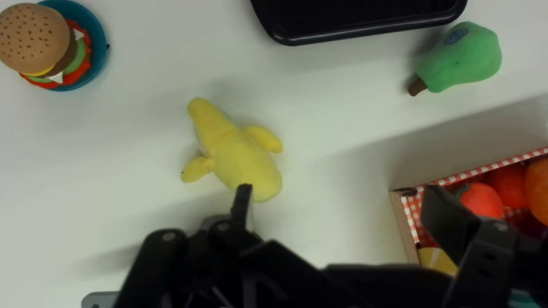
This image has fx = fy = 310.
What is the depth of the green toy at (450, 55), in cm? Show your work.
Physical span ≈ 5.5 cm
Endpoints: (445, 36), (458, 83)
Span in the image = √((458 - 445)² + (83 - 36)²) = 49 px
Distance from the camera = focal length × physical span / span in the image = 310 × 5.5 / 49 = 34.8 cm
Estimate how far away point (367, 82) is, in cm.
38.0
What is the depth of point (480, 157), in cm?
39.6
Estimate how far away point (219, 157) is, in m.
0.32
